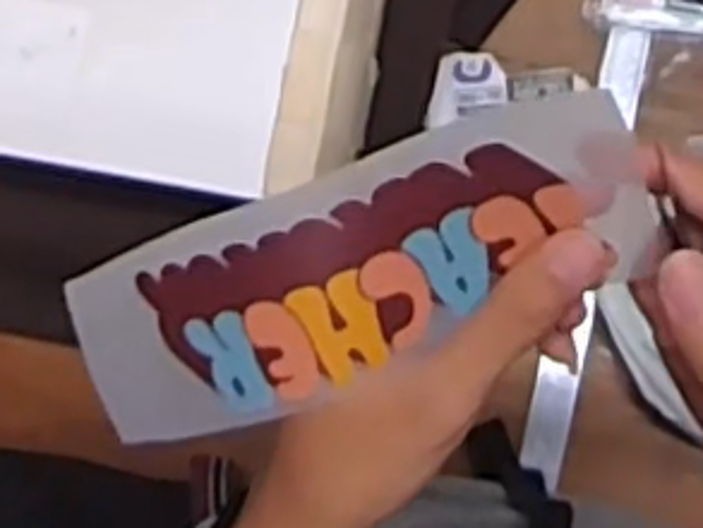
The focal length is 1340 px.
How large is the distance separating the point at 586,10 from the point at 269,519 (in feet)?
1.698

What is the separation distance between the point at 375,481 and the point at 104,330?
0.100 metres

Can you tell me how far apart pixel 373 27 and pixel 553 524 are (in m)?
0.272

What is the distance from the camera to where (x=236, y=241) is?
37.3cm

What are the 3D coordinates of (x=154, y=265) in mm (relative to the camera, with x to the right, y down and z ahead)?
(-58, 0, 396)

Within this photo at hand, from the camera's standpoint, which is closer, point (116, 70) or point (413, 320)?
point (413, 320)

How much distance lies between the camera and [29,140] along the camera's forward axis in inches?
27.81

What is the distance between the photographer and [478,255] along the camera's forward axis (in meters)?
0.379

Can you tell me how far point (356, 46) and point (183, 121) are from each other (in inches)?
3.85

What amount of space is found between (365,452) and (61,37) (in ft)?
1.302

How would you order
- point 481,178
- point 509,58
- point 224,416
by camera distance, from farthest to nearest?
point 509,58 > point 224,416 > point 481,178

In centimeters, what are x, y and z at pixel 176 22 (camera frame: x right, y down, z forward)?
(-9.0, -12.5, 69.4)

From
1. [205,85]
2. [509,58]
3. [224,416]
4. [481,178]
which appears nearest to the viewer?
[481,178]

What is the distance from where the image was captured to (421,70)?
809 mm

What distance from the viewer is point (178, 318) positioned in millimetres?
396

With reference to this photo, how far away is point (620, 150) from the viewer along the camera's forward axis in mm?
364

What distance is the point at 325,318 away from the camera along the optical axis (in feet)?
1.228

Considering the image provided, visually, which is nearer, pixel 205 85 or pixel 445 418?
pixel 445 418

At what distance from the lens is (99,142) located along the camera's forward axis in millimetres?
703

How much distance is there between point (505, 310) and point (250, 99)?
0.346 metres

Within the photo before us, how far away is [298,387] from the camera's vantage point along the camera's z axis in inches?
15.11

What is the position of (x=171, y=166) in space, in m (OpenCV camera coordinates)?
(-0.094, -0.051, 0.702)
